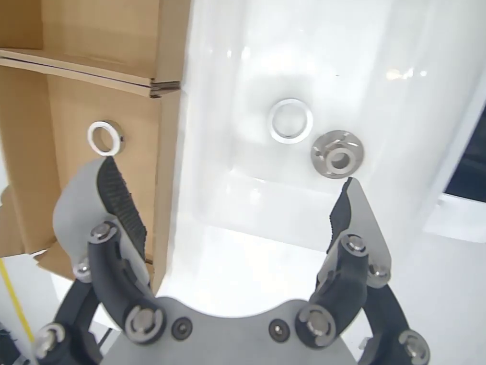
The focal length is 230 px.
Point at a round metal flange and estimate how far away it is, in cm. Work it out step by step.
Location: (336, 154)
Endpoints: (310, 154), (363, 154)
Apparent span = 363 - 310 = 53 px
True span ≈ 5.5 cm
Depth = focal length · true span / apparent span = 230 · 5.5 / 53 = 23.9 cm
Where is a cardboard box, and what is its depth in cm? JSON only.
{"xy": [75, 8], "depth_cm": 26.4}
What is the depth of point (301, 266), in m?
0.333
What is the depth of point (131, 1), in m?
0.248
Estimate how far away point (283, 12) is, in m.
0.223
